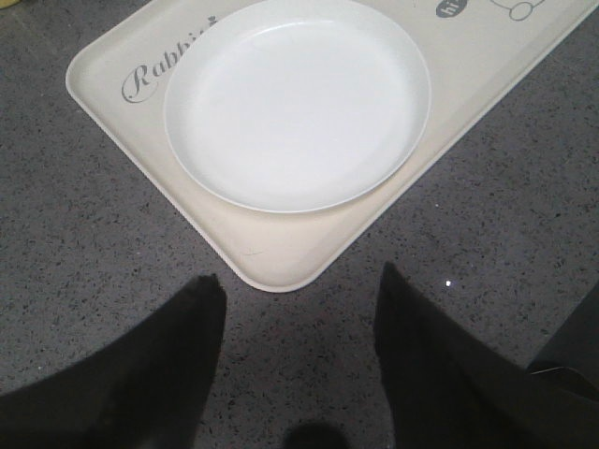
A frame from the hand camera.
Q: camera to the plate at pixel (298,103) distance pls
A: 337 mm
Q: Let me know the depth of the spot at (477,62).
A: 338 mm
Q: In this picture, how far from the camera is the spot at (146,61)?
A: 376 mm
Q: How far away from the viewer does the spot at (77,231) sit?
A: 313 mm
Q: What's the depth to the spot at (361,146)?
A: 315 mm
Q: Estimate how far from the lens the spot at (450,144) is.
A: 306 mm
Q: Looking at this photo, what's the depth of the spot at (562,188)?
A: 290 mm
